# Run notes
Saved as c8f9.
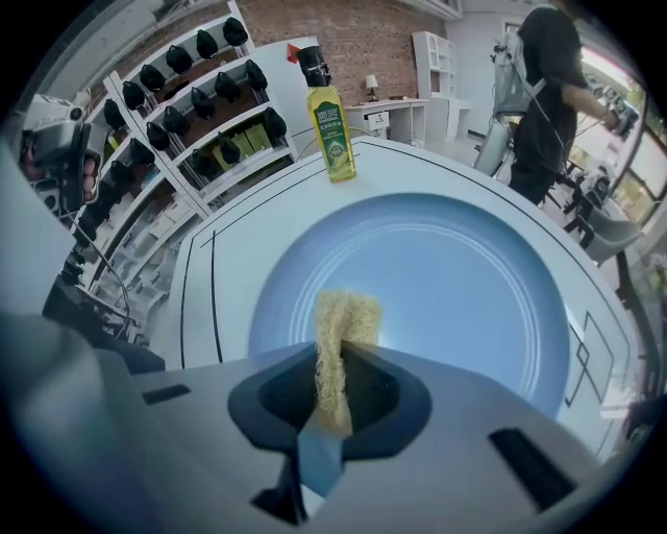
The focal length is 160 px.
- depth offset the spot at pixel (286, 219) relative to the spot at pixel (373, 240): 0.075 m
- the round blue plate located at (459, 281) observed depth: 0.115 m
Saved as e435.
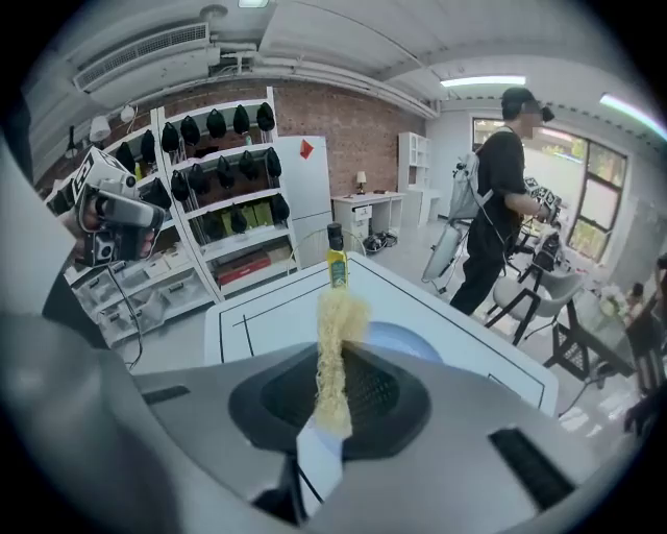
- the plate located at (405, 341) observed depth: 0.284 m
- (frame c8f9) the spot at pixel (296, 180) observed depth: 0.301 m
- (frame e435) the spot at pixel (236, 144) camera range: 1.394 m
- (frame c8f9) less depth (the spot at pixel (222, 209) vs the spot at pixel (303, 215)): The spot at pixel (303, 215)
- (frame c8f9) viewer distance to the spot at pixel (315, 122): 0.173 m
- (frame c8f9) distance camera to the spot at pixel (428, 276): 0.127 m
